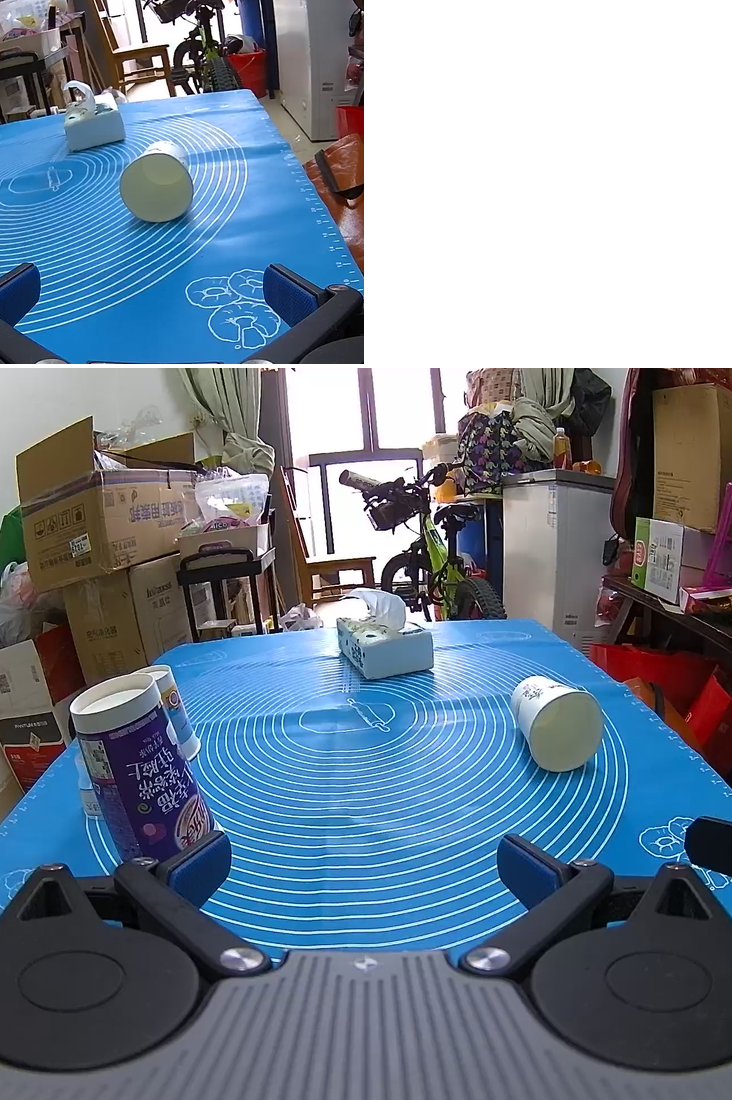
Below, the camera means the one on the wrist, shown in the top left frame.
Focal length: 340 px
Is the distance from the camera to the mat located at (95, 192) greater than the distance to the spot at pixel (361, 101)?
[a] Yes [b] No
b
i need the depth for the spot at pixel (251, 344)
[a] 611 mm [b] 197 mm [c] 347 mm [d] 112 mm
b
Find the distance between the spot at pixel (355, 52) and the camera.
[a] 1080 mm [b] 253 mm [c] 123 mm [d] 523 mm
a
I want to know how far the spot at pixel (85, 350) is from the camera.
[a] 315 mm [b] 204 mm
b
